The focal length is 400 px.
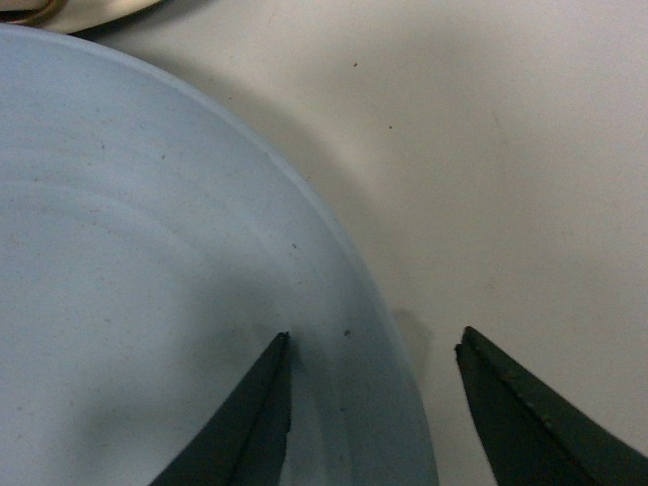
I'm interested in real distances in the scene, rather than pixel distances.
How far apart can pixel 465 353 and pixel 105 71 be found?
0.109 m

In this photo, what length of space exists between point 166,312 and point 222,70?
2.97 inches

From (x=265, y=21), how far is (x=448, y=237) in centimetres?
9.0

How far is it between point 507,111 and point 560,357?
2.94 inches

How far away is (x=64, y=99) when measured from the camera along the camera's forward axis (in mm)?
101

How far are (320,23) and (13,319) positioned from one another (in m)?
0.125

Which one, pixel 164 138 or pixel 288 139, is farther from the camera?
pixel 288 139

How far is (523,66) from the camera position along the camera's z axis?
0.128 metres

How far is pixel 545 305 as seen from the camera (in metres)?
0.113

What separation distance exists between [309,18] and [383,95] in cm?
3.6

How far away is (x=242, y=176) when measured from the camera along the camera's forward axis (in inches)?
3.78

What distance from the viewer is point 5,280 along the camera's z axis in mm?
108

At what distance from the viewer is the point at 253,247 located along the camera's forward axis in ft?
0.333

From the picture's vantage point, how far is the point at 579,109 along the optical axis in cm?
12.5

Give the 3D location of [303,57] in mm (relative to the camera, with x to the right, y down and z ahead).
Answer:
(-7, -60, 127)

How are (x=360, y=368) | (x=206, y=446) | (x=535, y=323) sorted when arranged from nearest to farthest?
(x=206, y=446), (x=360, y=368), (x=535, y=323)

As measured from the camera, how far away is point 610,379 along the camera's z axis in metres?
0.110

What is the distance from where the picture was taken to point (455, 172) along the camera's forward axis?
12.1cm

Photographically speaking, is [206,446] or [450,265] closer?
[206,446]

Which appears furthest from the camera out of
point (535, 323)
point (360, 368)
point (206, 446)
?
point (535, 323)

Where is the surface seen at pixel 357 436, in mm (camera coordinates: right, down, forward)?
(8, 43, 92)

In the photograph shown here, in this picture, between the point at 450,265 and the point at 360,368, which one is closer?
the point at 360,368

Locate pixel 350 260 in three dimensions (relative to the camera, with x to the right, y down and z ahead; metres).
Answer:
(0.006, 0.003, 0.088)
